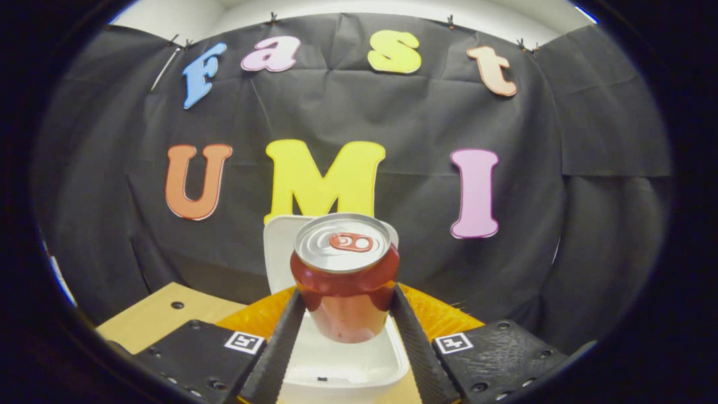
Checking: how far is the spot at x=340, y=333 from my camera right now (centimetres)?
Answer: 12.3 centimetres
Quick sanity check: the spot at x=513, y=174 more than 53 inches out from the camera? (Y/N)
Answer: N
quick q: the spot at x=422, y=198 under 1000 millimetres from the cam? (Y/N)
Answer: Y
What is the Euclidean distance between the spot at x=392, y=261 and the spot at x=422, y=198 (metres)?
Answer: 0.521 metres
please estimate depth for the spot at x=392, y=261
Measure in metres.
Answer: 0.110 metres
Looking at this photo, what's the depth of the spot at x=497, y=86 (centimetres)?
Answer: 53.3 centimetres
